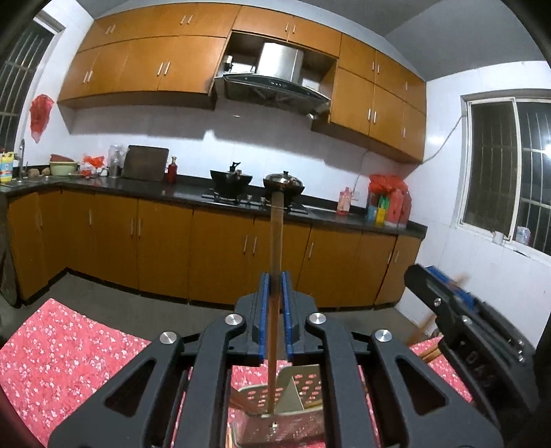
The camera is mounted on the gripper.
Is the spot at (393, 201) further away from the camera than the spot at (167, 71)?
yes
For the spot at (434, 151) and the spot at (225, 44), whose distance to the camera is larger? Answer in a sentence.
The spot at (434, 151) is the farther one.
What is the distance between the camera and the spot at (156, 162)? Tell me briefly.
154.3 centimeters, roughly.
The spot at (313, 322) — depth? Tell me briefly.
7.6 centimeters, roughly.
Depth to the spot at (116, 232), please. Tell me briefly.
Roughly 112.2 centimeters from the viewpoint.
